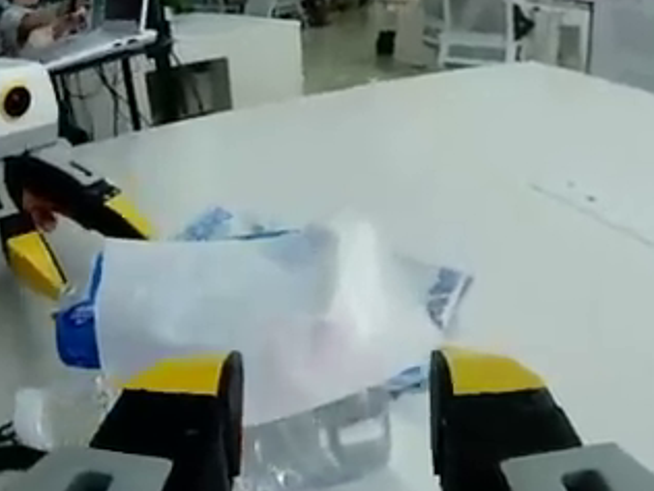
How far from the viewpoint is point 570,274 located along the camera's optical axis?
0.301 m

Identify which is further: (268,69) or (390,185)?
(268,69)

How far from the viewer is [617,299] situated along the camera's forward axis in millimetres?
269

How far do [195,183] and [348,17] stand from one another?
4.904 metres

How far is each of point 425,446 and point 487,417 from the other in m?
0.141

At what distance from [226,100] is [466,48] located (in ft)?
5.270

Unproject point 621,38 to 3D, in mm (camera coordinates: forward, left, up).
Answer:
(1052, -944, 603)

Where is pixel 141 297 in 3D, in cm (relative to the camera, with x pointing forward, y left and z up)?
(17.4, 7.7, -2.4)

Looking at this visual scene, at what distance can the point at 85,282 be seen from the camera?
31.7cm

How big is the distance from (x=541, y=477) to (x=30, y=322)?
334 mm

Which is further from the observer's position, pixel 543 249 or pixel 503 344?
pixel 543 249

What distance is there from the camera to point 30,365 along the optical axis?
0.790 feet

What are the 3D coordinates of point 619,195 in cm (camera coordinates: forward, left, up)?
(38.9, -30.7, 3.8)

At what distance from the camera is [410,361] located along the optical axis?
15.1 cm

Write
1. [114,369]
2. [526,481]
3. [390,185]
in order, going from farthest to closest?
[390,185] → [114,369] → [526,481]

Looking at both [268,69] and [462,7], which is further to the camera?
[462,7]

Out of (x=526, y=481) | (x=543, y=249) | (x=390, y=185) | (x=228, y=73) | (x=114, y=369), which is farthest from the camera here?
(x=228, y=73)

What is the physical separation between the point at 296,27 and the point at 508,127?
1707 millimetres

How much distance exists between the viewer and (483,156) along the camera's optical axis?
1.617ft

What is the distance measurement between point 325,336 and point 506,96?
0.705 meters

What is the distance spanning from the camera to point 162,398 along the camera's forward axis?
0.288 ft

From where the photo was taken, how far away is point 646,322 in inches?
9.65

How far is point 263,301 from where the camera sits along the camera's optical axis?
172mm
